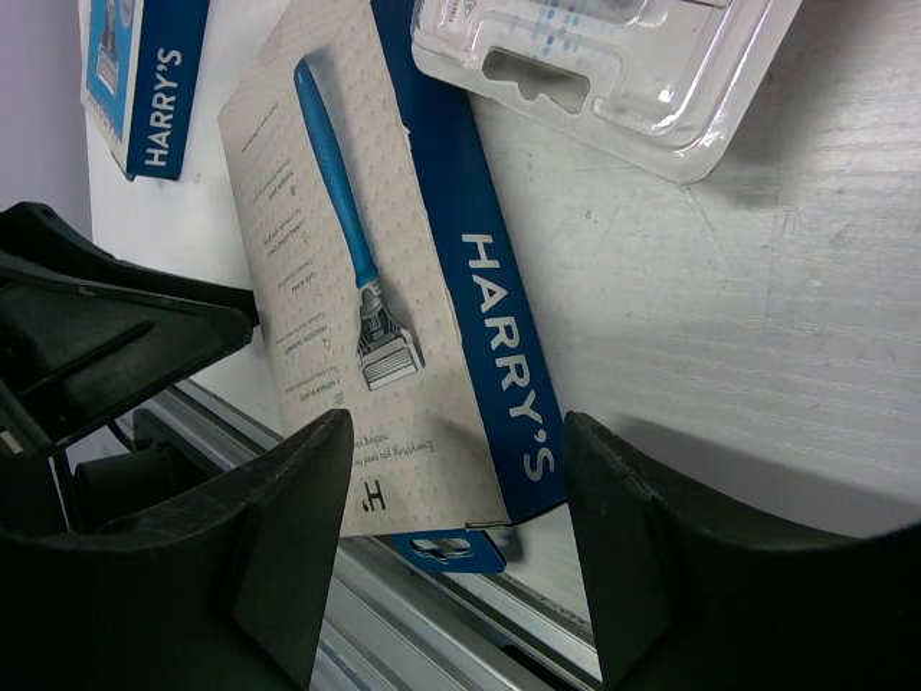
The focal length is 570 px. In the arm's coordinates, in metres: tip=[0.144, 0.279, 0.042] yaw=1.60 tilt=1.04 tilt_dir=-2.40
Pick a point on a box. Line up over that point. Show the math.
Box: pixel (146, 42)
Spot straight below the gripper: (465, 410)
Offset right in the image ≈ -0.261 m
Offset up in the image ≈ 0.160 m
Image right, in the arm's axes = (cos(yaw), sin(yaw)) = (cos(1.60), sin(1.60)) = (-0.029, 1.000)
Image up, in the arm's axes = (-sin(yaw), cos(yaw)) = (-1.000, -0.029)
Move = offset right × image right + offset up × image up = -0.261 × (-0.029, 1.000) + 0.160 × (-1.000, -0.029) = (-0.152, -0.266) m
Target = tip + move = (0.144, 0.279) + (-0.152, -0.266) = (-0.008, 0.013) m
Distance to move = √((-0.152)² + (-0.266)²) = 0.306 m
Lined up to begin with (within 0.02 m)? 0.306 ≥ 0.02, so no
